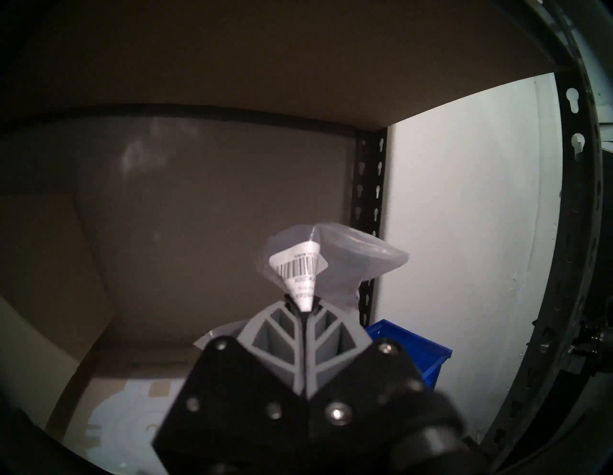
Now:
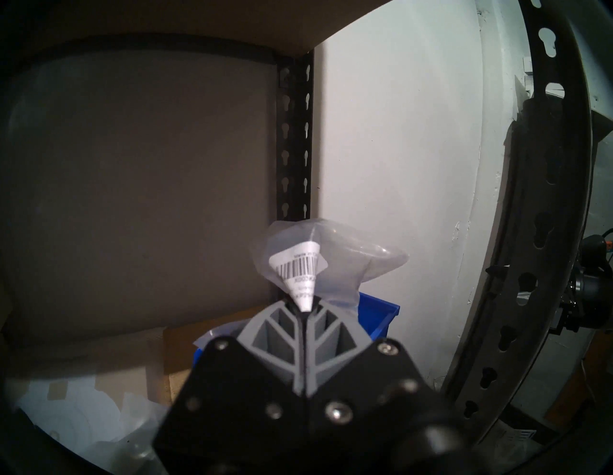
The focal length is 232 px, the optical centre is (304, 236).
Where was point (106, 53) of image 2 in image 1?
[222, 121]
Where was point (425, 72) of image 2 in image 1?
[484, 131]
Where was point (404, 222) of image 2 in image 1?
[462, 271]
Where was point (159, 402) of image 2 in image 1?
hidden
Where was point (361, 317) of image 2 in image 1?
[418, 357]
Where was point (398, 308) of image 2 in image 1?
[450, 351]
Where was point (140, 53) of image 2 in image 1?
[250, 126]
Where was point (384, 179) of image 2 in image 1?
[445, 231]
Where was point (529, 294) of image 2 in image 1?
[549, 342]
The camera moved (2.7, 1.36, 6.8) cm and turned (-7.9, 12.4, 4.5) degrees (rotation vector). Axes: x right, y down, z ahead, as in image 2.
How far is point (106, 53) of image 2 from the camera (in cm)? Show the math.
In image 1: (222, 121)
Lens distortion: too large to triangulate
Estimated depth ≈ 18.9 cm
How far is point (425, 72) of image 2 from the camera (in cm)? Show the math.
In image 1: (484, 131)
Lens distortion: too large to triangulate
Estimated depth ≈ 45.0 cm
